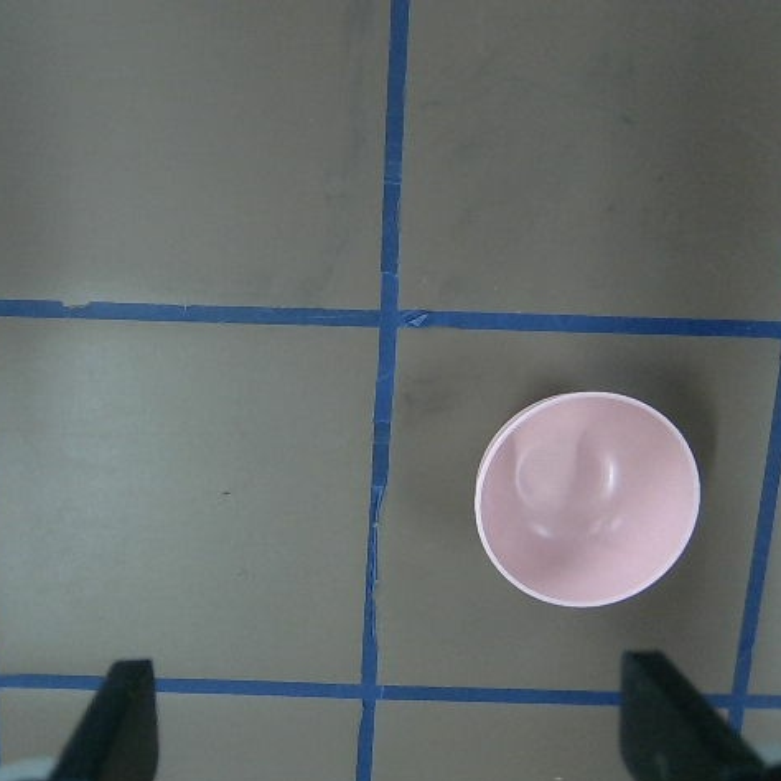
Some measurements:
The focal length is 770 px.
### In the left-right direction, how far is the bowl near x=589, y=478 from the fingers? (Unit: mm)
About 143 millimeters right.

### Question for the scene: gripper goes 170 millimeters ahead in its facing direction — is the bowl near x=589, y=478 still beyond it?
Yep

